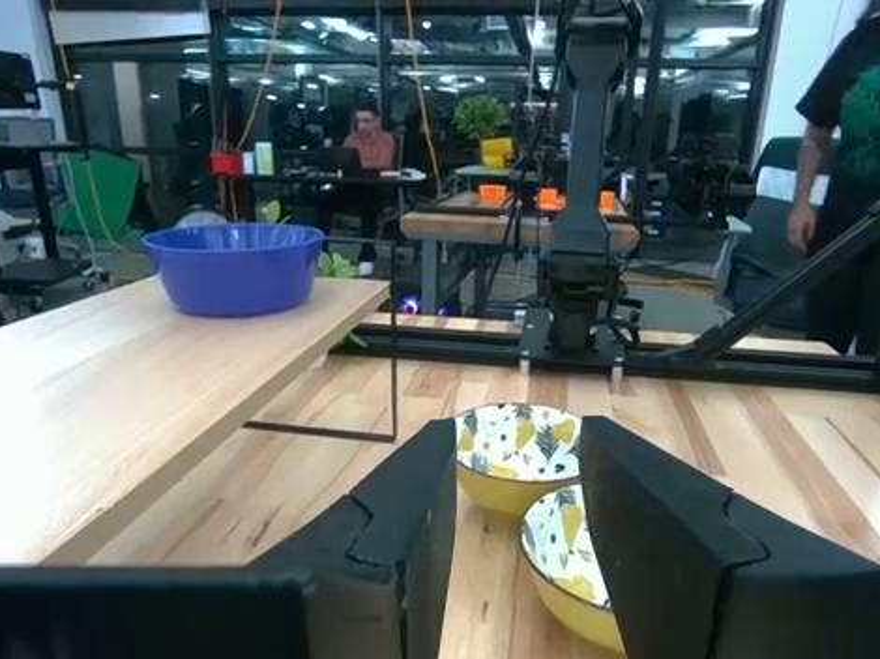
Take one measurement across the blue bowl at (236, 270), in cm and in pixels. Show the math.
Real size ≈ 10.0 cm
Edges: (156, 270), (315, 270)
Size in the image = 315 − 156 = 159 px
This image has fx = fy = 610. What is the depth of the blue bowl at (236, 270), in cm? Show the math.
Distance = focal length × real size / size in the image = 610 × 10.0 / 159 = 38.4 cm
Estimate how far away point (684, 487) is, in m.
0.077
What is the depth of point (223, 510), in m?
0.447
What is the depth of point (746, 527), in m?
0.066
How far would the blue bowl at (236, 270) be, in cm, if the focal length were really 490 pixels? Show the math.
Distance = focal length × real size / size in the image = 490 × 10.0 / 159 = 30.8 cm
